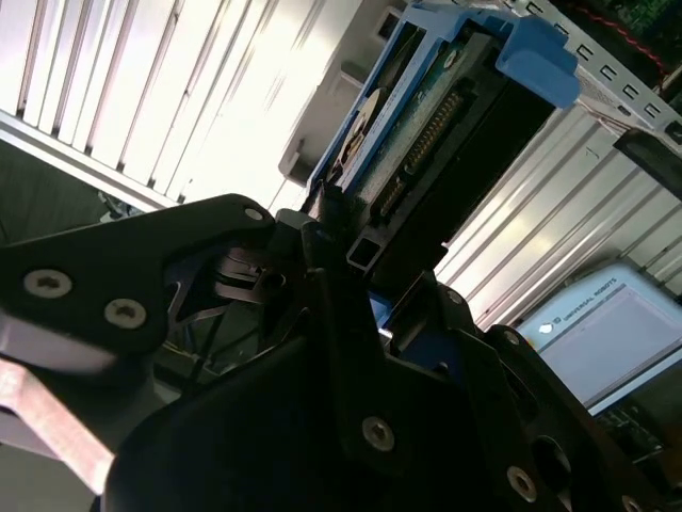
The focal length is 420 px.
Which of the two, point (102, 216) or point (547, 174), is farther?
point (102, 216)

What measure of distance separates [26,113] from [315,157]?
340 mm

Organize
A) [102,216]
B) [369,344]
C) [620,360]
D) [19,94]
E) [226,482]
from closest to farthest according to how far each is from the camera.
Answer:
[226,482]
[369,344]
[19,94]
[620,360]
[102,216]

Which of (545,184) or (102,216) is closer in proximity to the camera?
(545,184)

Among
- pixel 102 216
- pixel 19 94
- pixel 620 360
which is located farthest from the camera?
pixel 102 216

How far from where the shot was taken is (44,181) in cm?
145.4

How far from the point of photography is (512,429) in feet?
0.26

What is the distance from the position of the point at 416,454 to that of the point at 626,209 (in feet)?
1.85

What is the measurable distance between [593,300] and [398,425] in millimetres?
569

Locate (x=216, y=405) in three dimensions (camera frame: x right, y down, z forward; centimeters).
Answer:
(-1.9, 2.3, 6.4)

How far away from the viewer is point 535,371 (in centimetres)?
10.8

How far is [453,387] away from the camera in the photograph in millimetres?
89

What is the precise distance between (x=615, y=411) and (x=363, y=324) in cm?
213.7

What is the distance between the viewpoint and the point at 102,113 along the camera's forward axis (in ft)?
1.58

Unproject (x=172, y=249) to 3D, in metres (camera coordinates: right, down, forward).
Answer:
(-0.034, -0.001, 0.086)

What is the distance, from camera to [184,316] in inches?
3.86

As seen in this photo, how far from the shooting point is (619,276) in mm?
519

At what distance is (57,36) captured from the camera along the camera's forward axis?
441 millimetres

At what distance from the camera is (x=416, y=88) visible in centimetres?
14.1

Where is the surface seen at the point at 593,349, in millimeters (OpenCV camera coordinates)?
(359, 135, 592)

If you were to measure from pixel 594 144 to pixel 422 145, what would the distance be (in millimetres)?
453

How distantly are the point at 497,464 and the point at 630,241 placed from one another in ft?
1.91

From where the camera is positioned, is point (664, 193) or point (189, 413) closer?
point (189, 413)
